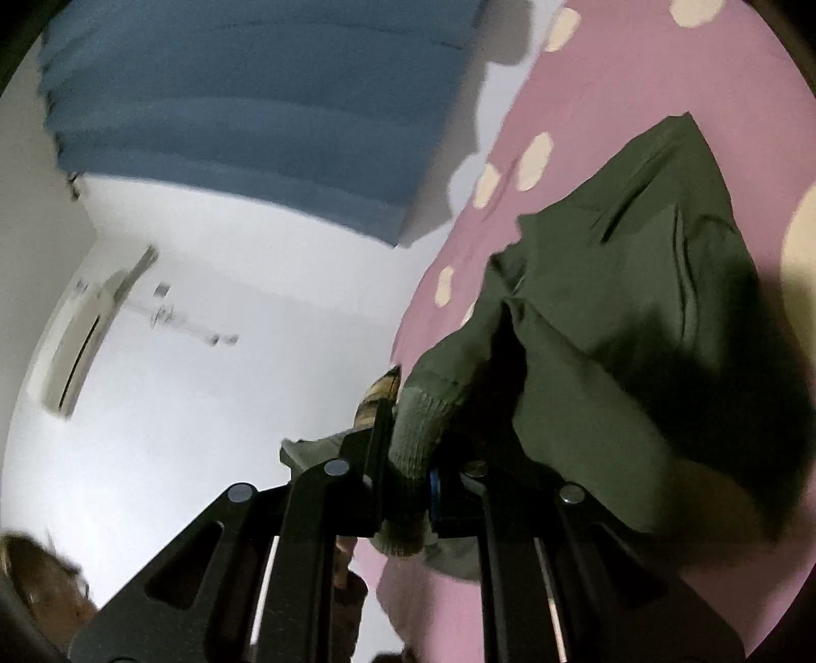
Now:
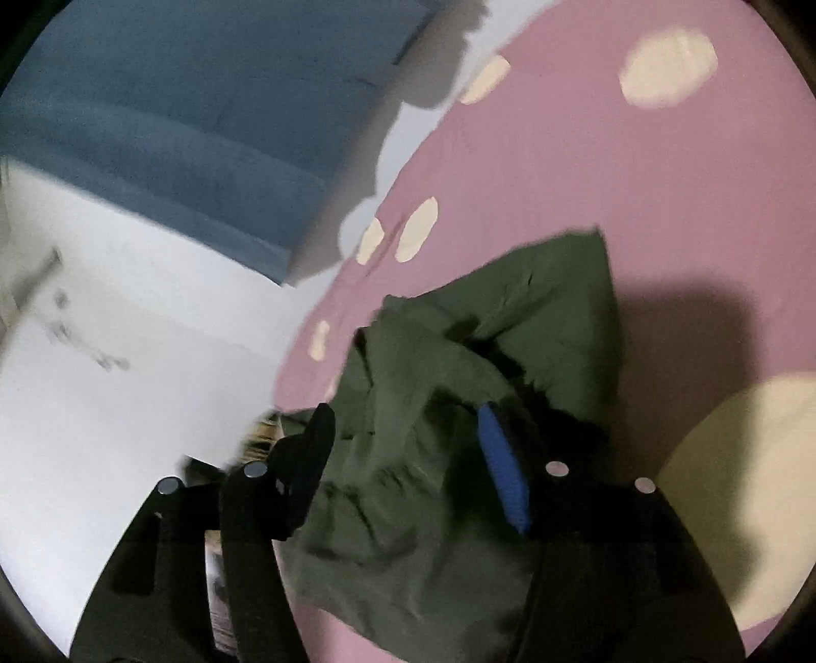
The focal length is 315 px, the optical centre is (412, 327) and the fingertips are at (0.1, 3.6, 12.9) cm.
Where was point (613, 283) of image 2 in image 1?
[713, 153]
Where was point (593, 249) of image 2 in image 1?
[691, 126]
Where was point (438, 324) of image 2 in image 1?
[576, 216]
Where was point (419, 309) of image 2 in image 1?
[556, 211]
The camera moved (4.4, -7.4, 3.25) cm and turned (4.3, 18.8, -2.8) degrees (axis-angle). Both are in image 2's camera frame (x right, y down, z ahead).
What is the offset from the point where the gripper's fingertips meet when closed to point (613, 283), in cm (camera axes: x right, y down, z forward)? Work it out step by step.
Match in image 1: (713, 153)
Lens distortion: too large to triangulate
Depth ≈ 14.0 cm
Right of the camera ≈ 10.6 cm
Down from the camera ≈ -2.3 cm
From the fingertips = (right, down, depth) − fingertips = (10.6, -2.3, 14.0) − (0.1, 3.6, 12.9) = (10.5, -5.9, 1.1) cm
Would the fingertips close on that exact spot? no
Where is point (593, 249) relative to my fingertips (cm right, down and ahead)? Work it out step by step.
Match in image 1: (691, 126)
Lens distortion: too large to triangulate
Depth ≈ 15.4 cm
Right of the camera ≈ 10.3 cm
Down from the camera ≈ -4.4 cm
From the fingertips = (right, down, depth) − fingertips = (10.3, -4.4, 15.4) − (0.1, 3.6, 12.9) = (10.2, -8.0, 2.5) cm
Would the fingertips close on that exact spot? no
